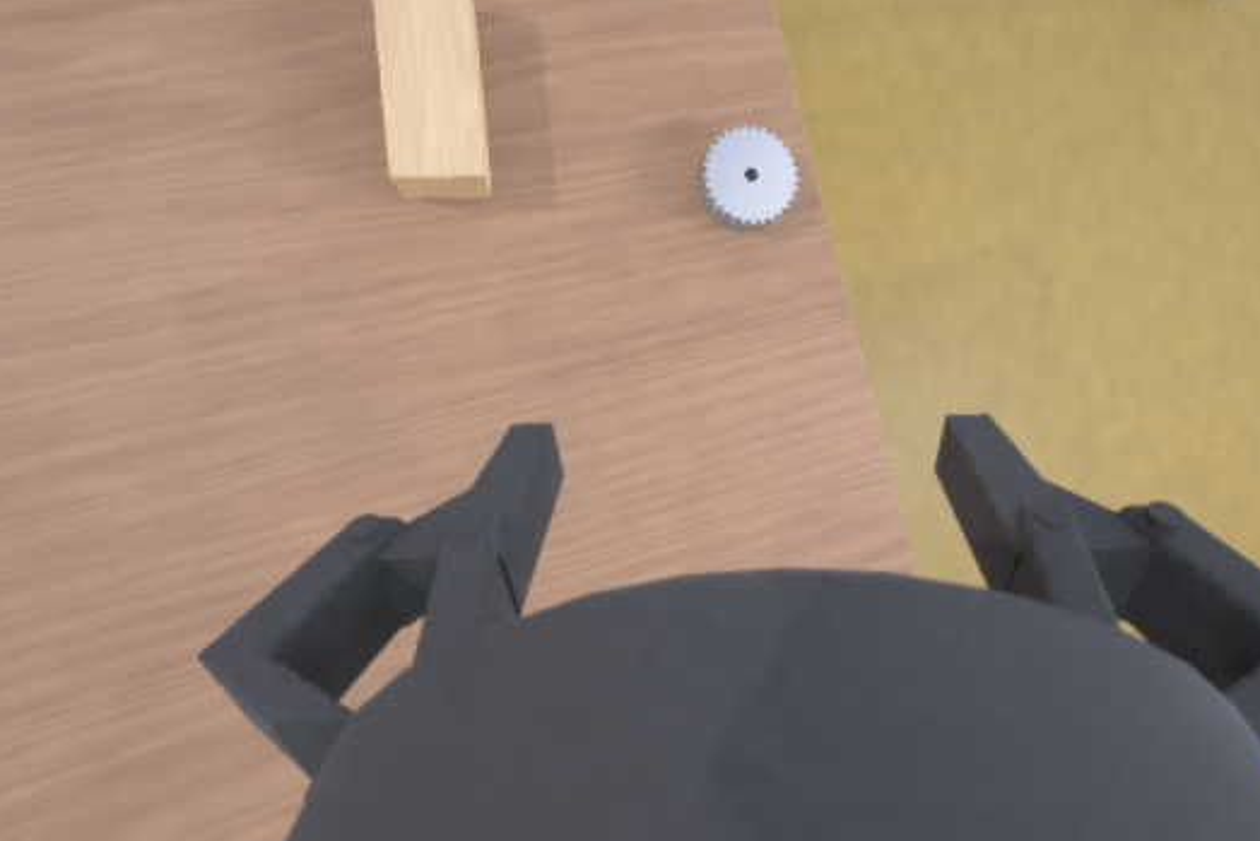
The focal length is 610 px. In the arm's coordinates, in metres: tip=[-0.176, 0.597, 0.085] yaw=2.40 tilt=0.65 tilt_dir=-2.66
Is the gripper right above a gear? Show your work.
Gear: at (755, 167)
Where the gripper would land, going straight down: (640, 417)
Error right in the picture ~ 0.053 m
Error up in the picture ~ 0.112 m
Picture right, in the arm's axes = (cos(yaw), sin(yaw)) = (cos(2.40), sin(2.40)) = (-0.737, 0.675)
Picture up, in the arm's axes = (-sin(yaw), cos(yaw)) = (-0.675, -0.737)
Move = error right * picture right + error up * picture up = 0.053 * (-0.737, 0.675) + 0.112 * (-0.675, -0.737) = (-0.115, -0.047) m
New position = tip + move = (-0.176, 0.597) + (-0.115, -0.047) = (-0.291, 0.550) m
Distance to move = sqrt((-0.115)**2 + (-0.047)**2) = 0.124 m
Lined up (within 0.02 m)? 0.124 >= 0.02, so no
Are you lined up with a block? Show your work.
Block: at (430, 80)
Where the gripper would land, going straight down: (640, 417)
Error right in the picture ~ -0.082 m
Error up in the picture ~ 0.134 m
Picture right, in the arm's axes = (cos(yaw), sin(yaw)) = (cos(2.40), sin(2.40)) = (-0.737, 0.675)
Picture up, in the arm's axes = (-sin(yaw), cos(yaw)) = (-0.675, -0.737)
Move = error right * picture right + error up * picture up = -0.082 * (-0.737, 0.675) + 0.134 * (-0.675, -0.737) = (-0.030, -0.154) m
New position = tip + move = (-0.176, 0.597) + (-0.030, -0.154) = (-0.206, 0.443) m
Distance to move = sqrt((-0.030)**2 + (-0.154)**2) = 0.157 m
Lined up (within 0.02 m)? 0.157 >= 0.02, so no
